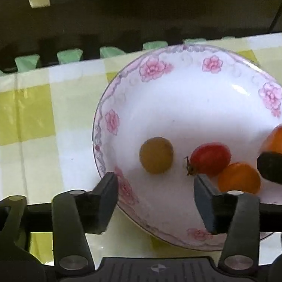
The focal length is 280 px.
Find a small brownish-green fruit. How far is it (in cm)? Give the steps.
Position in the image: (156, 155)
Edges: (153, 137), (159, 174)
Span in pixels = sqrt((159 - 153)^2 + (174 - 137)^2) = 37 px
True span ≈ 3.0 cm
Depth = focal length * true span / span in pixels = 280 * 3.0 / 37 = 22.7 cm
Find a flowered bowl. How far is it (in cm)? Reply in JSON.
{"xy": [237, 91], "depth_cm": 26.4}
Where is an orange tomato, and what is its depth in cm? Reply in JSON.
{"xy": [238, 179], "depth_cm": 19.7}
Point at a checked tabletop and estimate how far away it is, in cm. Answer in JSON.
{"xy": [9, 117], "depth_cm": 23.3}
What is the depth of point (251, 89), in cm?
26.1
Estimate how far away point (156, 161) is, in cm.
21.9
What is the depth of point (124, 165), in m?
0.21
